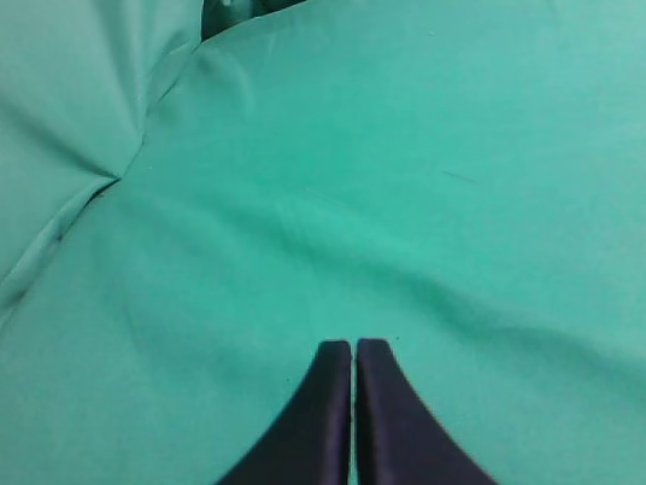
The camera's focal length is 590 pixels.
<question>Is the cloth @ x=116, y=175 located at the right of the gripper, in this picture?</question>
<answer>nope</answer>
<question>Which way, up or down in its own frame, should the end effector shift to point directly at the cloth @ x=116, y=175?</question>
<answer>Down.</answer>
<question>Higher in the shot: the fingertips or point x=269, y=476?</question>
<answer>The fingertips.</answer>
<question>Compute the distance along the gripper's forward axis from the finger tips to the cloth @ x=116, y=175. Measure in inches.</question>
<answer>Approx. 12.6 in.</answer>
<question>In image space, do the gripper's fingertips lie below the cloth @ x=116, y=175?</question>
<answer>Yep.</answer>
